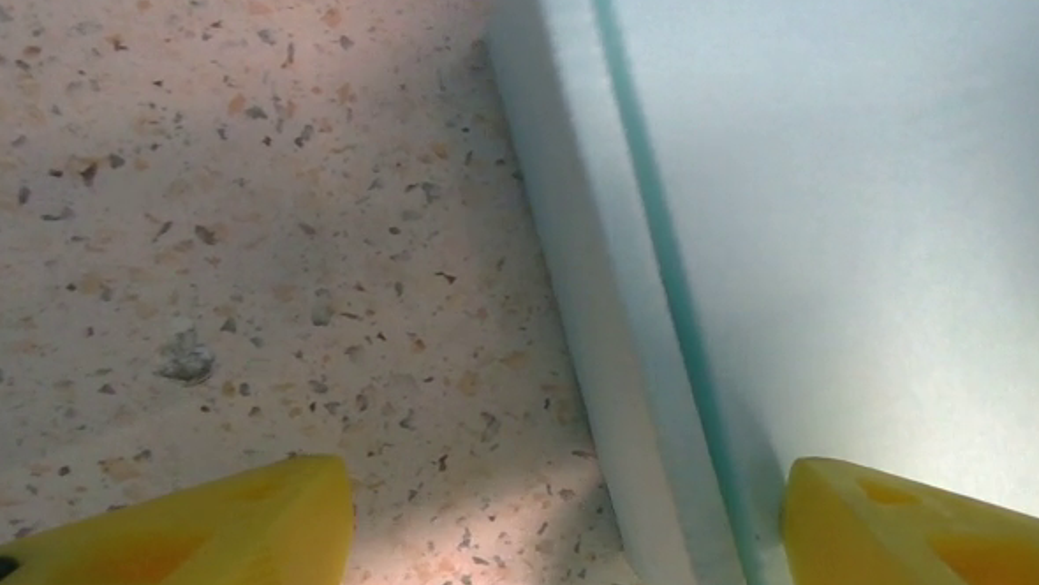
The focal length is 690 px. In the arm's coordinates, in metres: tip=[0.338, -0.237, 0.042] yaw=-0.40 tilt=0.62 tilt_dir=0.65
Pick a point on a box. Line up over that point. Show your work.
Box: at (839, 171)
Going straight down, the gripper lands at: (507, 441)
Error right in the picture ≈ 0.039 m
Error up in the picture ≈ 0.045 m
Picture right, in the arm's axes = (cos(yaw), sin(yaw)) = (cos(-0.40), sin(-0.40)) = (0.921, -0.389)
Picture up, in the arm's axes = (-sin(yaw), cos(yaw)) = (0.389, 0.921)
Move = error right × picture right + error up × picture up = 0.039 × (0.921, -0.389) + 0.045 × (0.389, 0.921) = (0.053, 0.026) m
Target = tip + move = (0.338, -0.237) + (0.053, 0.026) = (0.391, -0.211) m
Distance to move = √(0.053² + 0.026²) = 0.059 m
Lined up to begin with (within 0.02 m)? 0.059 ≥ 0.02, so no
